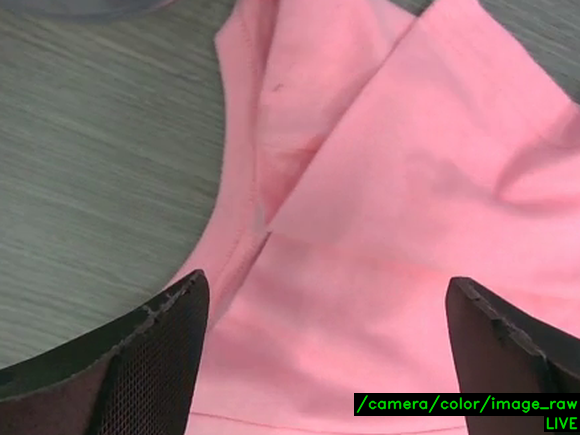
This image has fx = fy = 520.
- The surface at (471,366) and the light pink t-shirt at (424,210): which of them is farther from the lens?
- Of the pair the surface at (471,366) and the light pink t-shirt at (424,210), the one farther out is the light pink t-shirt at (424,210).
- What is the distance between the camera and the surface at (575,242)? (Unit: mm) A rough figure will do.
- The image puts the surface at (575,242) at a depth of 215 mm.
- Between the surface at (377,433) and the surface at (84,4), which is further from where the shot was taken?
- Comparing how far the surface at (84,4) and the surface at (377,433) are from the camera, the farther is the surface at (377,433).
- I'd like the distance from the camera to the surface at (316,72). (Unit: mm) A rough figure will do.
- In camera coordinates, the surface at (316,72) has a depth of 206 mm.
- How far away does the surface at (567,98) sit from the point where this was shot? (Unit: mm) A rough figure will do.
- In this image, the depth of the surface at (567,98) is roughly 225 mm.
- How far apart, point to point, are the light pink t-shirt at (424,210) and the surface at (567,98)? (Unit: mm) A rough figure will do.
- The segment joining the light pink t-shirt at (424,210) and the surface at (567,98) has a length of 91 mm.
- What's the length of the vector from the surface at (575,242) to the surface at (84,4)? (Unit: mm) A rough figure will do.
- The distance from the surface at (575,242) to the surface at (84,4) is 202 mm.
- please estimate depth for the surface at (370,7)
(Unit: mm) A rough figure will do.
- Along the camera's viewing axis, the surface at (370,7) is 206 mm out.
